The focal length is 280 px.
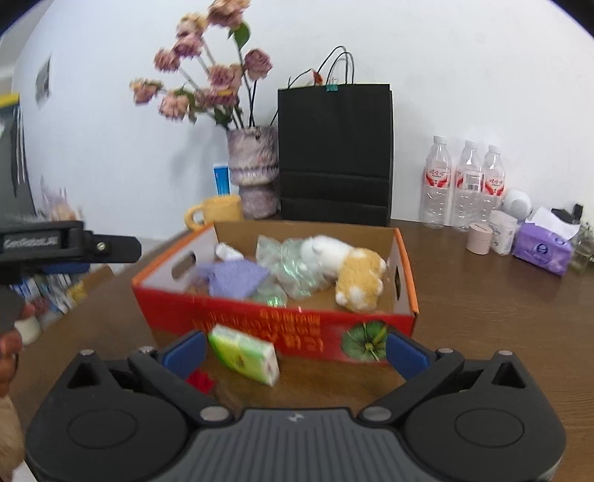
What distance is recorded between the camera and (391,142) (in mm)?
490

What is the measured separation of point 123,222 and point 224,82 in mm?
963

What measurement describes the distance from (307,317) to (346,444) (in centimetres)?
20.8

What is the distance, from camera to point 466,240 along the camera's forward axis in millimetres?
546

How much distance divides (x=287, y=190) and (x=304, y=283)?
325 millimetres

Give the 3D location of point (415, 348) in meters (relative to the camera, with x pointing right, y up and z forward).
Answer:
(0.048, -0.033, 0.101)

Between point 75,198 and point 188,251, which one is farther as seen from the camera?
point 75,198

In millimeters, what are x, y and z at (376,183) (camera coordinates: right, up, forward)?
(166, 176, 539)

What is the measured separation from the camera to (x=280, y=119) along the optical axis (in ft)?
1.839

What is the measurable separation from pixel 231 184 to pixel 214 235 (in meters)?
0.298

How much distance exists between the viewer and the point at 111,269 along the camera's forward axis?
132.5 cm

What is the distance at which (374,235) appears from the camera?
43.8 centimetres

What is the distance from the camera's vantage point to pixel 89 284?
1.207 metres

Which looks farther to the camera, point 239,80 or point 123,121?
point 123,121

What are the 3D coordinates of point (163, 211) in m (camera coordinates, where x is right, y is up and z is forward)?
(-0.530, 0.223, 0.993)

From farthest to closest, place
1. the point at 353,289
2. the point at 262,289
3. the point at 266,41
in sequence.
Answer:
the point at 266,41 > the point at 262,289 > the point at 353,289

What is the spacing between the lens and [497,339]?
0.917ft

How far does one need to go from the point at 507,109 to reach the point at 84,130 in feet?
5.566

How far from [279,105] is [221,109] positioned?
6.52 inches

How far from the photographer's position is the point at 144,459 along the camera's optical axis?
0.120ft

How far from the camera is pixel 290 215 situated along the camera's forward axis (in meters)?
0.657

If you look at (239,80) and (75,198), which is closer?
(239,80)

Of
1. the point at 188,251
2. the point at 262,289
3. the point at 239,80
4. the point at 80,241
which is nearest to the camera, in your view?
the point at 80,241
